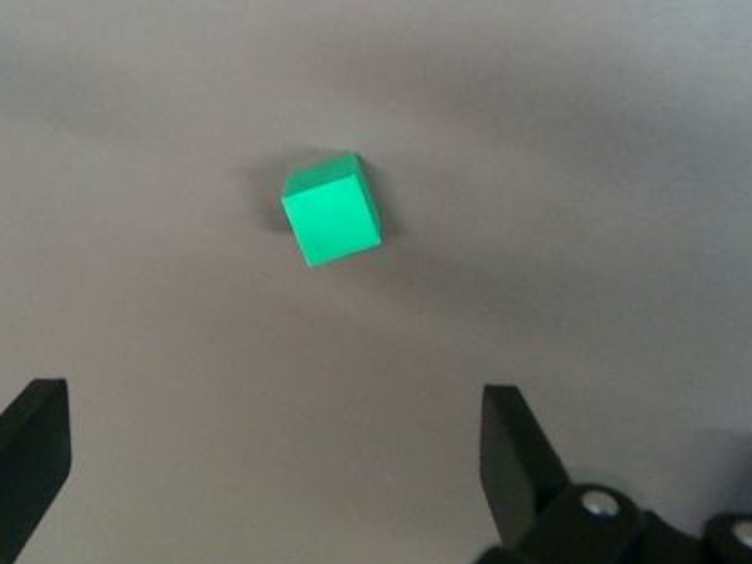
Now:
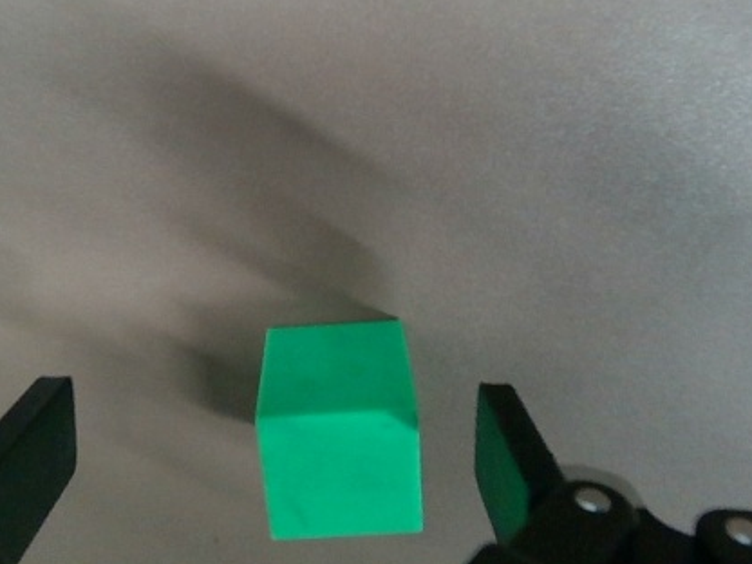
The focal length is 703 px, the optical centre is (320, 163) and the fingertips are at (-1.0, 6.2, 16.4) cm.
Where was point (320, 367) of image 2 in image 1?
[312, 174]
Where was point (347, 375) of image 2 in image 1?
[322, 178]
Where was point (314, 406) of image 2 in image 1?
[310, 186]
